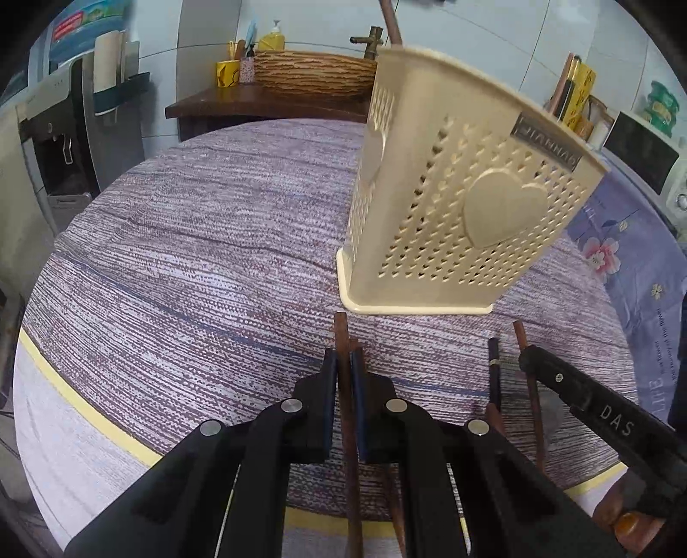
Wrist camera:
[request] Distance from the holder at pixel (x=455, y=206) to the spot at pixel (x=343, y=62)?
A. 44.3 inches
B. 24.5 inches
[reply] B
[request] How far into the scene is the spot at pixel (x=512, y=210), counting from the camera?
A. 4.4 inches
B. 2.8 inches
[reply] A
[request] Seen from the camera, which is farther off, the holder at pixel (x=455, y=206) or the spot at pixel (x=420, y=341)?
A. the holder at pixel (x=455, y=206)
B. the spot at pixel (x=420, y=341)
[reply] B
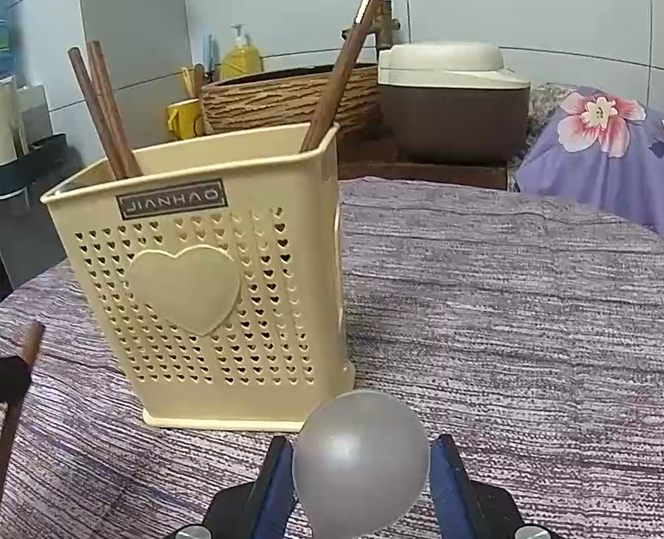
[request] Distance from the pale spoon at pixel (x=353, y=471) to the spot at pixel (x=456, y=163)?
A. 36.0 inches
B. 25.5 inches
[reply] B
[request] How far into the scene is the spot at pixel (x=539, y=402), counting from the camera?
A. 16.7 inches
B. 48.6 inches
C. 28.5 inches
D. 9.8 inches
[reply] D
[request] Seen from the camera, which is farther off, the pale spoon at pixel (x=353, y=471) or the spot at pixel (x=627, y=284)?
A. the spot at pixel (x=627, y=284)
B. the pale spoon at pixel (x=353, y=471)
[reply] A
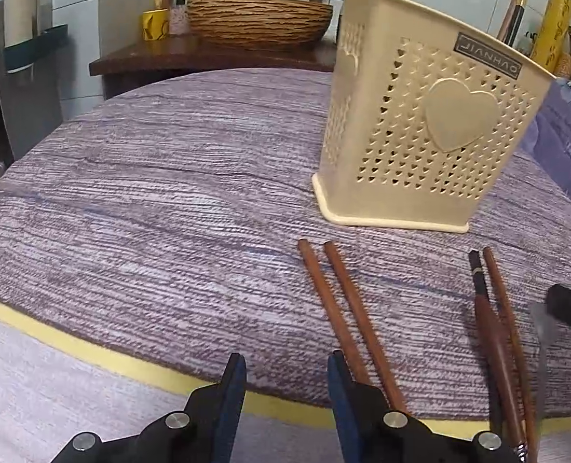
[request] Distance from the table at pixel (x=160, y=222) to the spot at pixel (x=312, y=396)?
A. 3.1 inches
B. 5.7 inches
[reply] B
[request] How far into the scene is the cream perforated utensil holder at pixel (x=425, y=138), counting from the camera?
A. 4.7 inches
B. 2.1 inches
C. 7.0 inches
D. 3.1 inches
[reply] C
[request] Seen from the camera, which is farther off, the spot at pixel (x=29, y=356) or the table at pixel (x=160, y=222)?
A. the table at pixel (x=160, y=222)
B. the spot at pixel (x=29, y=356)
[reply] A
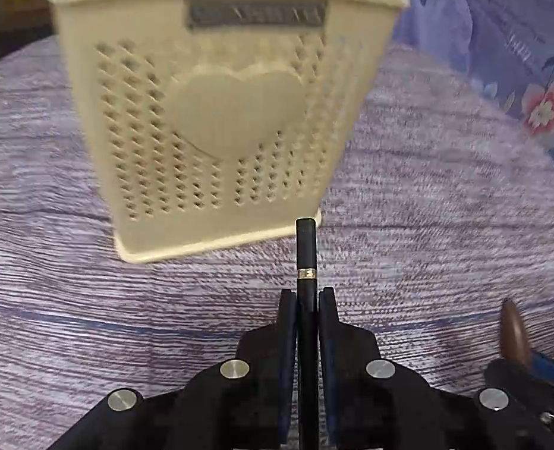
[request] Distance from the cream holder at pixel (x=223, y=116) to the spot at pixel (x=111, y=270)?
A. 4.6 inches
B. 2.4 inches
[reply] A
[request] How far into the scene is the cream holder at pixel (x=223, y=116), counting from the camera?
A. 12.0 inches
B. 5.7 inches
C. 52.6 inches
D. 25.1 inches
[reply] B
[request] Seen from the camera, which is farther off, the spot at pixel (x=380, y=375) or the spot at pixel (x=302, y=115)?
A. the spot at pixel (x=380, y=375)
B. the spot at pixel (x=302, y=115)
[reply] B
